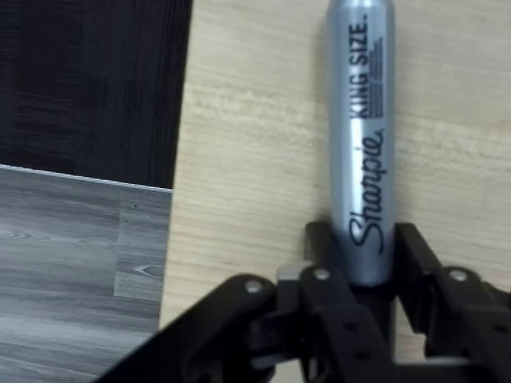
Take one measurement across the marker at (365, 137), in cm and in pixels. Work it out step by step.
Actual span ≈ 1.9 cm
Edges: (329, 137), (393, 137)
Span in the image = 393 − 329 = 64 px
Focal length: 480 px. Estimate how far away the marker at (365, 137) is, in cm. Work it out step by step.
Depth = focal length × actual span / span in the image = 480 × 1.9 / 64 = 14.2 cm
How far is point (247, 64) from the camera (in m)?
0.16
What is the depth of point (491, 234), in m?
0.17
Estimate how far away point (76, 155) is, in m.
0.98
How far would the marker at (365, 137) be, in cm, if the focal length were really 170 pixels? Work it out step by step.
Depth = focal length × actual span / span in the image = 170 × 1.9 / 64 = 5.0 cm
